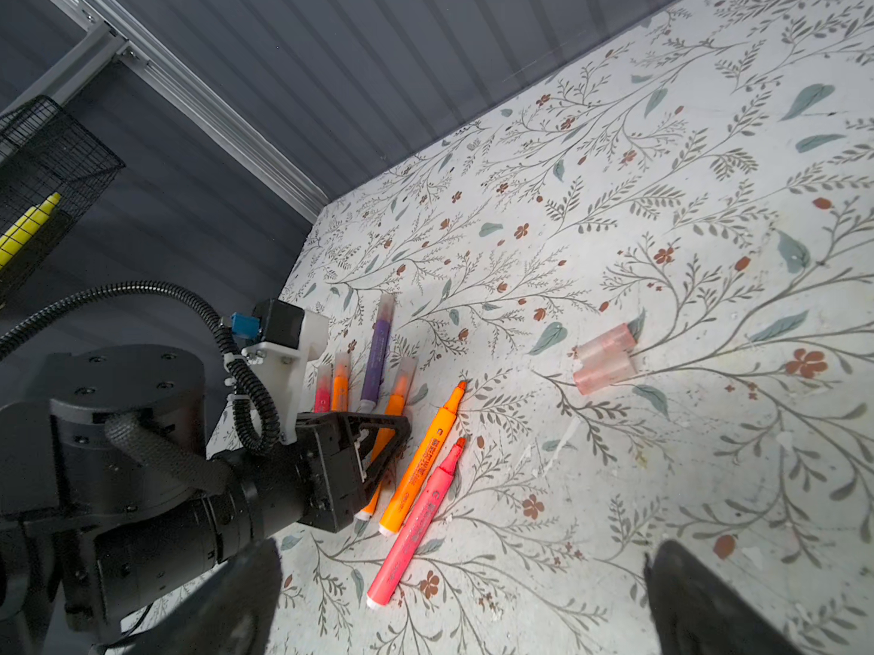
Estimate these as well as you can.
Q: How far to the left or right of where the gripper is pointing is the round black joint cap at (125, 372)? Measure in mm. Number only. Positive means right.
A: -159
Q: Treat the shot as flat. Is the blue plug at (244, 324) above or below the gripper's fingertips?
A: Above
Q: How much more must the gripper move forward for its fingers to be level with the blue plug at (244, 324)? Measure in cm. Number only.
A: 17.1
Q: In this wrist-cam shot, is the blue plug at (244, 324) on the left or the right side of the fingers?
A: left
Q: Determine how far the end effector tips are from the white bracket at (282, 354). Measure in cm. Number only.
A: 21.5
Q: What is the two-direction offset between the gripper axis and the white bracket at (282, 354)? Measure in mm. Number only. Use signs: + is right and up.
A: [-125, -41]
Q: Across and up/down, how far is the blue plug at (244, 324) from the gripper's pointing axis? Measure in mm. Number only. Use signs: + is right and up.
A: [-145, -21]
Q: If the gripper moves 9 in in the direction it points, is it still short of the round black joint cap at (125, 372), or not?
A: No
